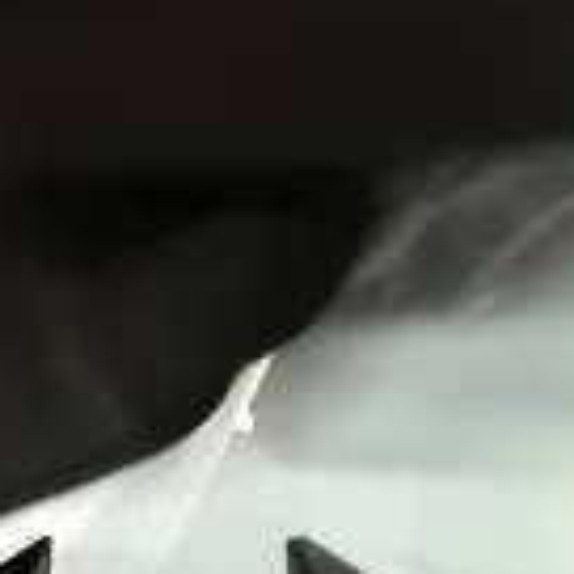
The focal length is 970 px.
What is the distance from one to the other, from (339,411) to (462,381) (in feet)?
0.08

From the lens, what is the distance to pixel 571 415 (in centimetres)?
16.1

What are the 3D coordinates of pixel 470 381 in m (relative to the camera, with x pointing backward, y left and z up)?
(-0.165, -0.030, -0.016)

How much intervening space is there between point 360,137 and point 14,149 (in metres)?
0.07

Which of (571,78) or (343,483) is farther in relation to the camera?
(343,483)

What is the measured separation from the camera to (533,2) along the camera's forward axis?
0.13 m

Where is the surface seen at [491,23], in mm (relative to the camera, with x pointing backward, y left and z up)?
(-135, -26, 34)

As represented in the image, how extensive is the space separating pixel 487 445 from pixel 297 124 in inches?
2.51

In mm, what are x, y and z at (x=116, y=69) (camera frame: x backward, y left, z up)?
(-160, 28, 35)

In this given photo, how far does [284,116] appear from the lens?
15.3 cm

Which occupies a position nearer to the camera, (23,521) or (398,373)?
(398,373)

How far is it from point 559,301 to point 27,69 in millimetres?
95

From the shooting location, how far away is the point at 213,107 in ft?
0.51

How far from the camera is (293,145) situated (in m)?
0.15

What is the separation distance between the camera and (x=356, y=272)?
0.533 feet

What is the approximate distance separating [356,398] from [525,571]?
45mm

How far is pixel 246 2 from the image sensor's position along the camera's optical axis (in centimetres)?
14.6

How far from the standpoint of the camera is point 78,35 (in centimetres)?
15.9

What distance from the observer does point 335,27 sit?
0.14 m

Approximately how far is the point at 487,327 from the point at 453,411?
0.02 metres
